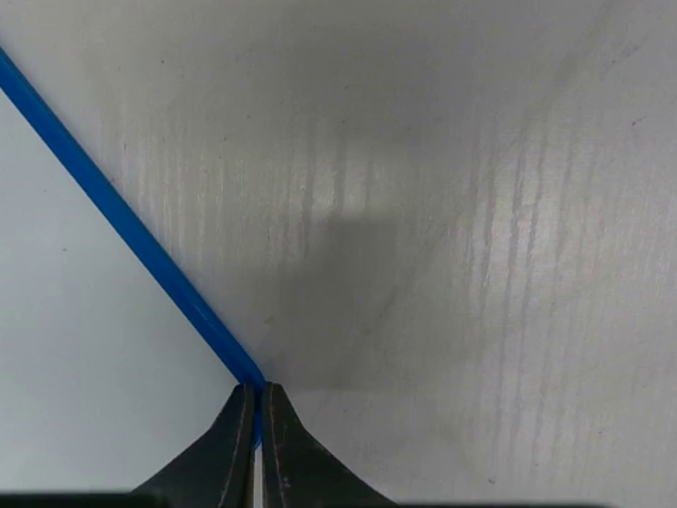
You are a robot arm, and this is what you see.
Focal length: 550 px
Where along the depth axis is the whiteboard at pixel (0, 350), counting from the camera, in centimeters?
Around 17.3 centimeters.
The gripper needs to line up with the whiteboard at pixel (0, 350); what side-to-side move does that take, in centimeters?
Left by 8.2 centimeters.
